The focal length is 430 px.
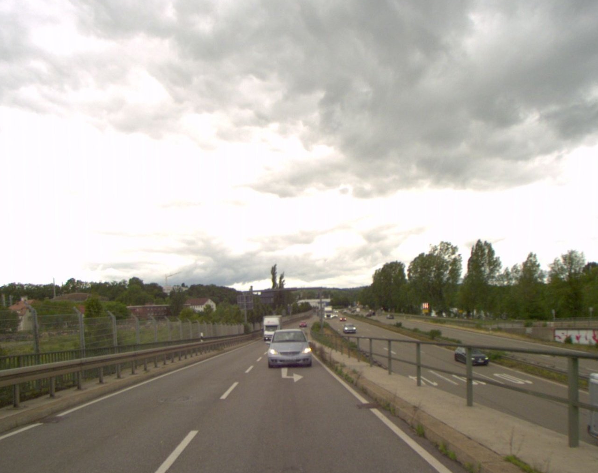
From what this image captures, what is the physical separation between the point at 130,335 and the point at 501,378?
2709 cm

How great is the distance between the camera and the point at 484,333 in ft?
229

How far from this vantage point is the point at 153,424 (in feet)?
23.5

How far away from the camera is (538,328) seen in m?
59.6

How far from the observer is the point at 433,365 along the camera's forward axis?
1462 inches

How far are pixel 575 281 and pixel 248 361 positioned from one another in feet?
242

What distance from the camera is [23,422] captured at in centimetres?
694

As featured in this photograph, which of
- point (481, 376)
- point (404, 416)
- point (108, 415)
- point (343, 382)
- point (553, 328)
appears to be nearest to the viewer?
point (404, 416)

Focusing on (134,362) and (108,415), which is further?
(134,362)

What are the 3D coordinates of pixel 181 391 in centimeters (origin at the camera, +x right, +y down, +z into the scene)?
(-331, 426, 1107)

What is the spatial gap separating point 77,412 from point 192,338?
18.8 metres

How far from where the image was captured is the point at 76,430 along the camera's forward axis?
6.80 m

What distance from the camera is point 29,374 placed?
7959mm

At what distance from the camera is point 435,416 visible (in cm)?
658

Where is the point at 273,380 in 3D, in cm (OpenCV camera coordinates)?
(-85, 455, 1291)

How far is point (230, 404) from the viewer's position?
884cm

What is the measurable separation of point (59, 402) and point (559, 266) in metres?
85.0

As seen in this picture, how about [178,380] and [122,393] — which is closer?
[122,393]

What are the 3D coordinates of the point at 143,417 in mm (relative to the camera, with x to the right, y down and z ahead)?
(-3140, 3565, 7813)

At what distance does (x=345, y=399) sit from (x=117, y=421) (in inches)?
193

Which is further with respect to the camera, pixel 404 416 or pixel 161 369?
pixel 161 369

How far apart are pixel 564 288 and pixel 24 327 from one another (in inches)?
3257

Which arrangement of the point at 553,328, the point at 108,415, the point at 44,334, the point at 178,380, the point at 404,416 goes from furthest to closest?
the point at 553,328, the point at 178,380, the point at 44,334, the point at 108,415, the point at 404,416
